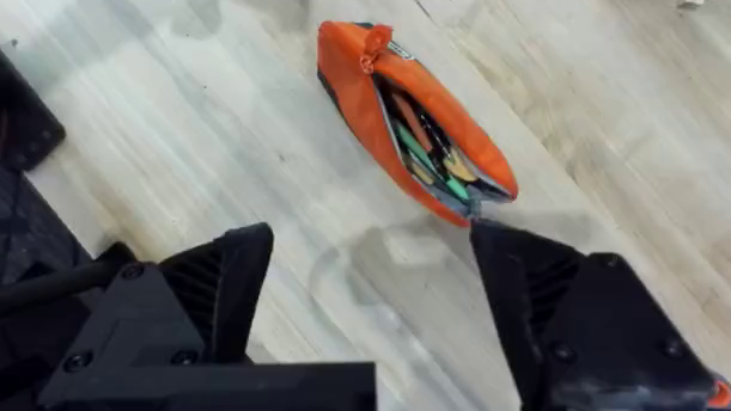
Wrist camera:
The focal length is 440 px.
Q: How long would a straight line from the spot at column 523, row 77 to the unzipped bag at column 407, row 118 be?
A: Approximately 0.131 m
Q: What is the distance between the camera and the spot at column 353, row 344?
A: Approximately 0.464 m
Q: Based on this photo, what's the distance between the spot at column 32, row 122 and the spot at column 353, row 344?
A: Approximately 0.426 m
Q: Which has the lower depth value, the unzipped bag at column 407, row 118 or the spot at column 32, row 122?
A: The unzipped bag at column 407, row 118
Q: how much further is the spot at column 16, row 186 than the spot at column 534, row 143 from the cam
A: Approximately 1.062 m
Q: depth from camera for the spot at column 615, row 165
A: Approximately 0.427 m
